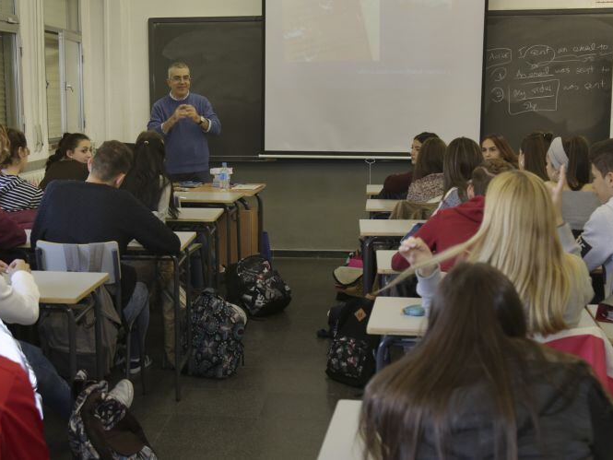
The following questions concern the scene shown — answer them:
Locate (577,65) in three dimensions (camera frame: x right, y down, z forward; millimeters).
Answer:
(2260, -1374, 7780)

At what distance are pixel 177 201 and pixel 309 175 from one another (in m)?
2.86

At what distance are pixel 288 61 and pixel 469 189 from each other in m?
4.16

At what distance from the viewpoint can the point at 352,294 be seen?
21.1 feet

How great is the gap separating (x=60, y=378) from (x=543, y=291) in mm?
1769

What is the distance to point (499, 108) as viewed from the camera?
7.94 metres

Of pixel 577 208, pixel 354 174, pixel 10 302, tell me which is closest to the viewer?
pixel 10 302

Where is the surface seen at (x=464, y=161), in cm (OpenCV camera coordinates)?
(85, -37, 498)

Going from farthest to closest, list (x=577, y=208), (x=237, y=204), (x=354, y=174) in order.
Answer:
(x=354, y=174)
(x=237, y=204)
(x=577, y=208)

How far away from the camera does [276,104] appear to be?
8.06 m

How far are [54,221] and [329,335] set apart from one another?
2.02 meters

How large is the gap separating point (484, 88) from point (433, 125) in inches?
20.5

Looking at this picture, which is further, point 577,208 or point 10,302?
point 577,208

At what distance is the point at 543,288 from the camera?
2.47 meters

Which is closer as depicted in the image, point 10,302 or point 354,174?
point 10,302

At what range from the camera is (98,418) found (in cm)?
315

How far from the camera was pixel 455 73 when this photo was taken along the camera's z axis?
7877 mm

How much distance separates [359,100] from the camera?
804 cm

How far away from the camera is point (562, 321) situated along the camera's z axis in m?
2.47

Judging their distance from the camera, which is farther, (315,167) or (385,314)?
(315,167)

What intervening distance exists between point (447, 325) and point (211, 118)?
20.1 feet

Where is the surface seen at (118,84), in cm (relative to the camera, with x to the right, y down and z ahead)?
(-174, -135, 826)

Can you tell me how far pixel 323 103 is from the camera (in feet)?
26.4
